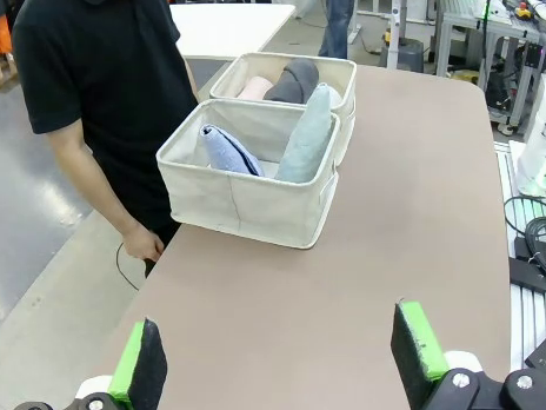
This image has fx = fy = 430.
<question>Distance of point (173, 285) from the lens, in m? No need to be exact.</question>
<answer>It's 0.67 metres away.</answer>
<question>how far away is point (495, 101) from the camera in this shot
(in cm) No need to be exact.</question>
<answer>It's roughly 257 centimetres from the lens.</answer>
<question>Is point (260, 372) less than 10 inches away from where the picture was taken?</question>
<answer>no</answer>
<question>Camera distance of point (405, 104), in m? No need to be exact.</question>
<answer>That's 1.05 metres.</answer>
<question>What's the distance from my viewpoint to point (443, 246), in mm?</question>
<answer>Close to 711 millimetres.</answer>
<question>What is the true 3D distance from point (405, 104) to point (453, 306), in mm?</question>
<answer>Close to 598 millimetres.</answer>
